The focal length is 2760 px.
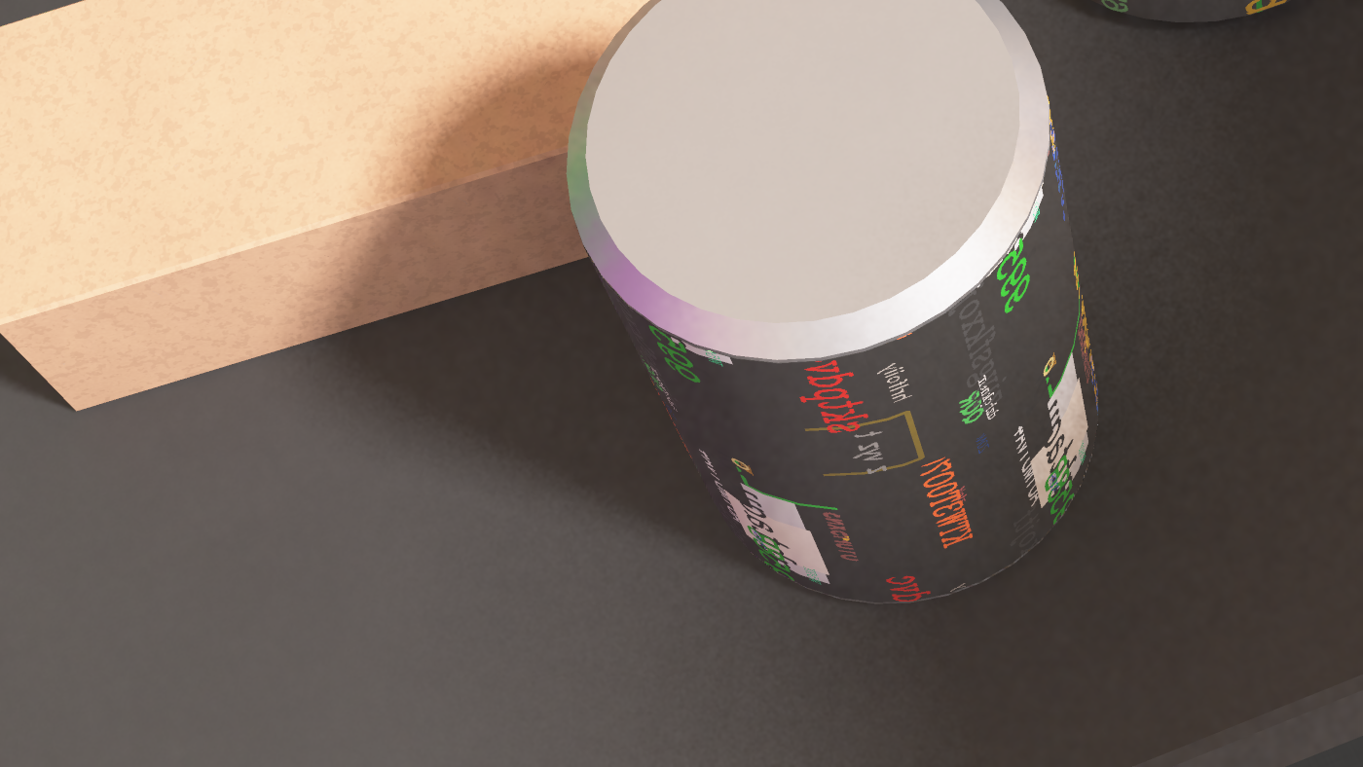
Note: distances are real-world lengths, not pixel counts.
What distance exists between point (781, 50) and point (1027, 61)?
0.123 ft

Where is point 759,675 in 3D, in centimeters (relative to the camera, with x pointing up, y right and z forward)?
(-5.2, 1.4, 49.5)

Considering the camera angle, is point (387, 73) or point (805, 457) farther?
point (387, 73)

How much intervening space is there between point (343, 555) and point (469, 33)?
0.333 feet

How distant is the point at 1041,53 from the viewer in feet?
1.763

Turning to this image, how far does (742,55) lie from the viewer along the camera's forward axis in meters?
0.420

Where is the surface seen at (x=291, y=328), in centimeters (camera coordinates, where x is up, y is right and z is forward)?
(1.1, -7.6, 53.7)

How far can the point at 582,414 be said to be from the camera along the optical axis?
0.525m

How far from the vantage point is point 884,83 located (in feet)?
1.355

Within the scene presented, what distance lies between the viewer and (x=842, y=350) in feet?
1.312

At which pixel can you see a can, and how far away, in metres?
(846, 277), 0.400 metres

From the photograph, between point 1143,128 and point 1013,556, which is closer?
point 1013,556

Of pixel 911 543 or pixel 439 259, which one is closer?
pixel 911 543

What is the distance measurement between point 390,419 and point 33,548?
0.245 ft

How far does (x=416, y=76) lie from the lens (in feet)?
1.696

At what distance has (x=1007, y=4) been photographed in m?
0.544

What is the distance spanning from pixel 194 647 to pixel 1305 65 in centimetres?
23.8

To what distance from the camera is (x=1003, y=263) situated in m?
0.403
